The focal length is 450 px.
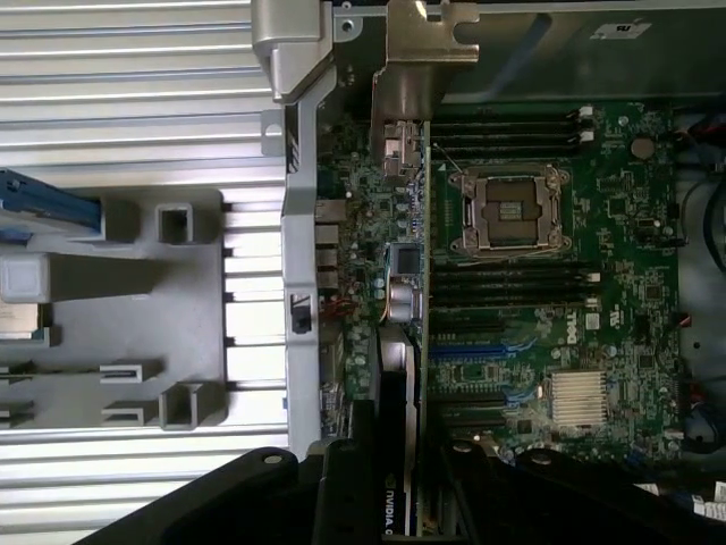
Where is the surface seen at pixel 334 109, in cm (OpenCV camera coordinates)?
(-2.0, -11.0, 29.5)

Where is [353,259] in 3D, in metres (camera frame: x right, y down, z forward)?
(-0.009, -0.015, 0.372)

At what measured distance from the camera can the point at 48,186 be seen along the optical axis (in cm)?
29.5

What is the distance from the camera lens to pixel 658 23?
26.2 cm

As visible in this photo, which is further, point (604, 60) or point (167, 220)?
point (167, 220)

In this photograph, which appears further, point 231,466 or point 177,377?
point 177,377

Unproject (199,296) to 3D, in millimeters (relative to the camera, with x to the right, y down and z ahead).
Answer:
(-144, 17, 391)

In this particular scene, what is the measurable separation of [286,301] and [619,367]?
30.5 cm

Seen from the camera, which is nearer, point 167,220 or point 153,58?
point 167,220

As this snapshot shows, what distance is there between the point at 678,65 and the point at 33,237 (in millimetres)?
530

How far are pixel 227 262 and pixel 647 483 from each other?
0.40 m

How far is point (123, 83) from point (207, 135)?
0.290 feet

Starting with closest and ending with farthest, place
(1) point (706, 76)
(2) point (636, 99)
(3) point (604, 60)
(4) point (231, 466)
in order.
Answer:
(4) point (231, 466), (3) point (604, 60), (1) point (706, 76), (2) point (636, 99)

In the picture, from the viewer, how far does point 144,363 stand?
0.37m

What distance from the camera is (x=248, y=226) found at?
39.4 centimetres

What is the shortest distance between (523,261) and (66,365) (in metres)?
0.40

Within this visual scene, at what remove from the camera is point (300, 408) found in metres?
0.23

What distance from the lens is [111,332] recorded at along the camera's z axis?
15.30 inches

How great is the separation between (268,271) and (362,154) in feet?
0.42

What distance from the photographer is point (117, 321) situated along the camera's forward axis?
0.39m

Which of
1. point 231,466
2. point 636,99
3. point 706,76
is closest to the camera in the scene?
point 231,466

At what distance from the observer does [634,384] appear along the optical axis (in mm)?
378

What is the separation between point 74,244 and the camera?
0.39 meters
